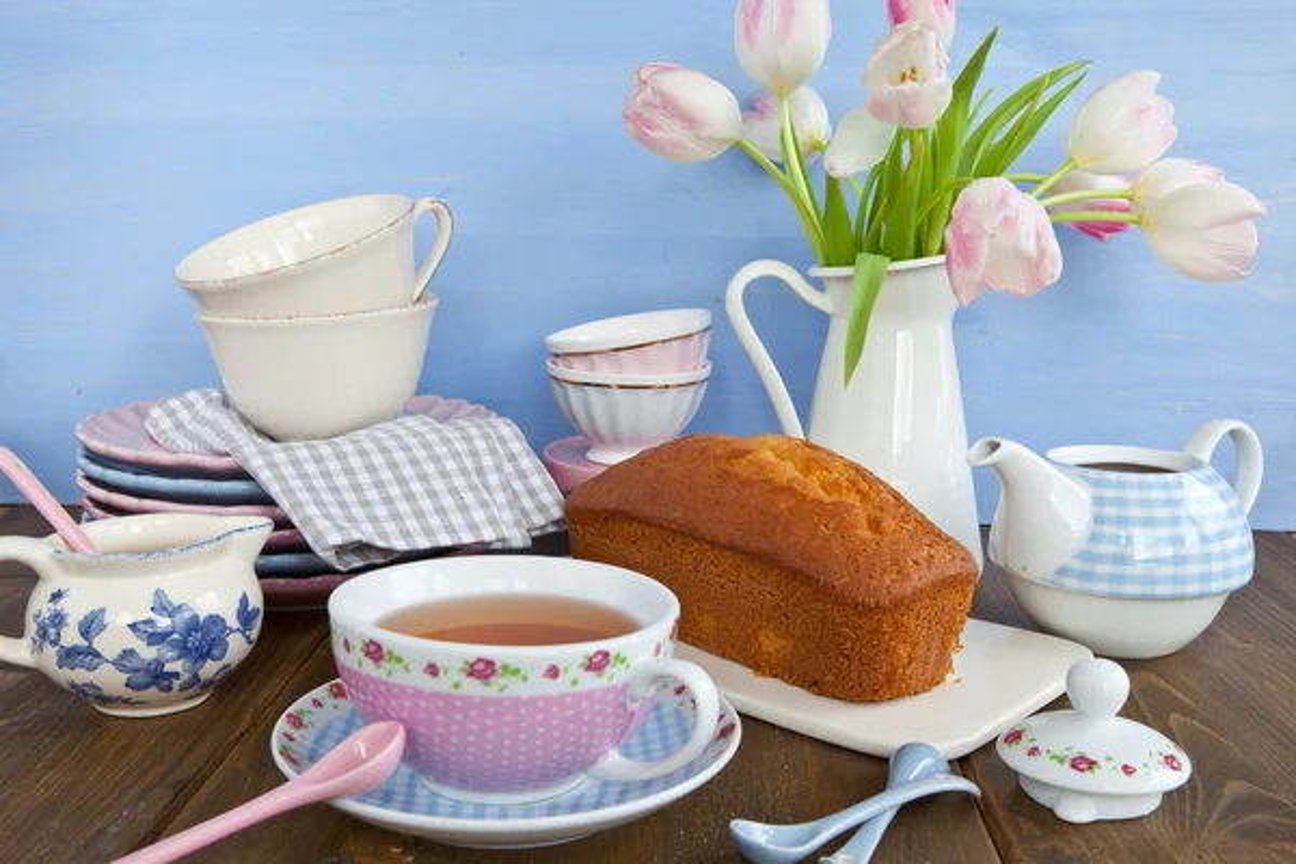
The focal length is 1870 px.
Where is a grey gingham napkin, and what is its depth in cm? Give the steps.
Position in the image: (383, 480)
Edge pixels: (150, 433), (560, 510)
Apparent span = sqrt((560 - 150)**2 + (510 - 433)**2) = 417 px
Real span ~ 19.8 cm
Distance from the camera = focal length * real span / apparent span = 1870 * 19.8 / 417 = 88.8 cm
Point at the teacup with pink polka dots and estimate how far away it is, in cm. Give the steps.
Position in the image: (515, 685)
Edge pixels: (333, 651), (718, 707)
Apparent span = sqrt((718 - 333)**2 + (707 - 651)**2) = 389 px
Real span ~ 13.6 cm
Distance from the camera = focal length * real span / apparent span = 1870 * 13.6 / 389 = 65.4 cm
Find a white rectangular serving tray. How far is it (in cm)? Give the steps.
Position in the image: (927, 718)
Edge pixels: (741, 709), (1091, 653)
Apparent span = sqrt((1091 - 741)**2 + (709 - 653)**2) = 354 px
Real span ~ 14.6 cm
Distance from the camera = focal length * real span / apparent span = 1870 * 14.6 / 354 = 77.1 cm
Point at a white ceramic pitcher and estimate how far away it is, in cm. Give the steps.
Position in the image: (882, 385)
Edge pixels: (780, 262), (979, 567)
Apparent span = sqrt((979 - 780)**2 + (567 - 262)**2) = 364 px
Real span ~ 17.5 cm
Distance from the camera = focal length * real span / apparent span = 1870 * 17.5 / 364 = 89.9 cm
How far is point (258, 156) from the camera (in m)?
1.053
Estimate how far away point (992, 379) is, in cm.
106.4
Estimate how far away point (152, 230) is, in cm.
106.2
